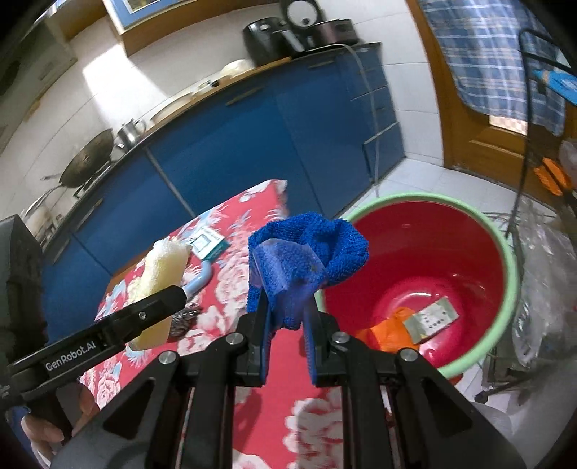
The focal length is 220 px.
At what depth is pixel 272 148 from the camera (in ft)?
2.559

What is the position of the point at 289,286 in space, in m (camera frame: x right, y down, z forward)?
(0.001, 0.022, 0.101)

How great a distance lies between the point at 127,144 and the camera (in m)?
0.777

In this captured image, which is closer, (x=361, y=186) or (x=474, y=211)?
(x=474, y=211)

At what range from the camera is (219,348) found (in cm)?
7.2

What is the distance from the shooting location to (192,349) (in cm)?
22.9

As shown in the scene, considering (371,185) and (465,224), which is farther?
(371,185)

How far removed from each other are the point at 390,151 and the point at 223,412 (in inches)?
55.17

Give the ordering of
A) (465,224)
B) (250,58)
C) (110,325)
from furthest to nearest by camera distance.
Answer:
(250,58) → (465,224) → (110,325)

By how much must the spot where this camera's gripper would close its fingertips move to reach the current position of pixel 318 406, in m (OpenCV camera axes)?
(0.024, 0.096, 0.009)

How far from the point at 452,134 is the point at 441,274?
1021 mm

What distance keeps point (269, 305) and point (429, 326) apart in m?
0.381

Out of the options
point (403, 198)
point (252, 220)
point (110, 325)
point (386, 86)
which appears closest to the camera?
point (110, 325)

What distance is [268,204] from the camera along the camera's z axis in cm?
38.7

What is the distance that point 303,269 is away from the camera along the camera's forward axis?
10.7 centimetres

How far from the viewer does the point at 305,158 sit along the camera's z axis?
2.870 ft

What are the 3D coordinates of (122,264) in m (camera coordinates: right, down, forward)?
(-0.580, 0.089, 0.625)

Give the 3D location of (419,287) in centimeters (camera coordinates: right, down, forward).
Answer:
(27.9, 10.0, 39.7)

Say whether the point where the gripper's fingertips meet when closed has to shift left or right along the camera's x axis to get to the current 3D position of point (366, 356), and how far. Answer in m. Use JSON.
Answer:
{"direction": "right", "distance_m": 0.027}

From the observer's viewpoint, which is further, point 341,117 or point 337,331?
point 341,117

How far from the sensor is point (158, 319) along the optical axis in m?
0.123

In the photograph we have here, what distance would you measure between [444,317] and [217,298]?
0.397 metres

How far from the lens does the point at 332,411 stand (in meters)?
0.131

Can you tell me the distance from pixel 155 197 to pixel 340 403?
2.377ft

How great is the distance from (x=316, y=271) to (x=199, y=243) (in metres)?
0.294

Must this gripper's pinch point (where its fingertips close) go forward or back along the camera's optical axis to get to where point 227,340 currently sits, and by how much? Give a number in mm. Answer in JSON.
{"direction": "back", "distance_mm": 53}

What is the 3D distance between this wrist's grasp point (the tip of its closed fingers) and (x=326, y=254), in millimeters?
36
